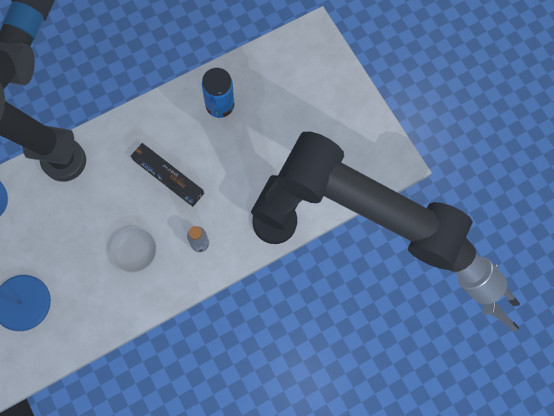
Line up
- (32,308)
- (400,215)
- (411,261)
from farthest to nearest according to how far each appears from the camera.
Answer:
(411,261), (32,308), (400,215)

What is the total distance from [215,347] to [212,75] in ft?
3.848

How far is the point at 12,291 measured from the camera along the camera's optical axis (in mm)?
1473

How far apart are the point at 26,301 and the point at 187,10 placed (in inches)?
64.02

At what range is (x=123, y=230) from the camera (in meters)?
1.516

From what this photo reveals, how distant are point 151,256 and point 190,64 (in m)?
1.306

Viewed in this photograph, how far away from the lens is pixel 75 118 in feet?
8.262

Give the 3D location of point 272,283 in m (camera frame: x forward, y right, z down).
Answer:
(2.373, -0.018, 0.292)

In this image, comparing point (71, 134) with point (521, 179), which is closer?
point (71, 134)

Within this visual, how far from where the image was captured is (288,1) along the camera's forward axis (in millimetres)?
2691

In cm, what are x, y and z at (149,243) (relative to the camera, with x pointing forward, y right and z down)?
(152.5, -31.8, 8.9)

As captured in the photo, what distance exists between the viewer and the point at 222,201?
156.7 centimetres

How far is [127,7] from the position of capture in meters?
2.656

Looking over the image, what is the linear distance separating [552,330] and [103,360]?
5.611 feet

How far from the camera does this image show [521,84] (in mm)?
2626

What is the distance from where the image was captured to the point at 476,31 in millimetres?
2684

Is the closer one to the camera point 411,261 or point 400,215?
point 400,215

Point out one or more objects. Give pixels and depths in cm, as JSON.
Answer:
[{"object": "bowl", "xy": [133, 250], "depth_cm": 152.3}, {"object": "bottle", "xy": [198, 239], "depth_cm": 142.5}, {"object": "box", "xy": [167, 175], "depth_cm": 154.2}, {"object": "jar", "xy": [218, 92], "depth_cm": 148.5}]
